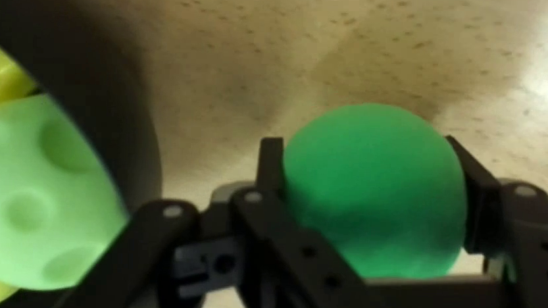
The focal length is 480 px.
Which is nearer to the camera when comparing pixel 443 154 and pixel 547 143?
pixel 443 154

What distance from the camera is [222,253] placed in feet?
0.379

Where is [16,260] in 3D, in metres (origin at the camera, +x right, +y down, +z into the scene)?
(-0.082, 0.034, 0.155)

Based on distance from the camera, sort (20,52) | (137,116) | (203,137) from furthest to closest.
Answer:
1. (203,137)
2. (137,116)
3. (20,52)

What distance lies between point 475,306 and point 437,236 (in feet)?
0.137

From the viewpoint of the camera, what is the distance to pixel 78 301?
88mm

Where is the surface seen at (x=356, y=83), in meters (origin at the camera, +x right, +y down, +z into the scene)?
(0.031, -0.026, 0.178)

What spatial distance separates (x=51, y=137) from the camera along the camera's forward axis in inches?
6.13

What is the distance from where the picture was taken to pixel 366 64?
0.173 metres

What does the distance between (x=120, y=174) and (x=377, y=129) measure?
75mm

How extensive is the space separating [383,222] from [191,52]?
4.07 inches

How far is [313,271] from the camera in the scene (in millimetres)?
87

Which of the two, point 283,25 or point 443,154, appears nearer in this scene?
point 443,154

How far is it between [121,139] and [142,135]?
1.4cm

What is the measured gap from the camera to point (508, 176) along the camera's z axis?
0.602 ft

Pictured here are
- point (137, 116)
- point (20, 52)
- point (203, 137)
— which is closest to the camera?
point (20, 52)

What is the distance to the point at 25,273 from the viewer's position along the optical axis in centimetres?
15.8

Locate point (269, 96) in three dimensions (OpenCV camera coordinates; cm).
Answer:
(-0.2, -2.3, 18.9)

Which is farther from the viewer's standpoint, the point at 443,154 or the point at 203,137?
the point at 203,137

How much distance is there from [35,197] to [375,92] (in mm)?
121

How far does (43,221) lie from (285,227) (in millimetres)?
91

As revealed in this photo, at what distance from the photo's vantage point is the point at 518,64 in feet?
0.521

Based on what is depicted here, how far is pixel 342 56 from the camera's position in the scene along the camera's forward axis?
17.3cm
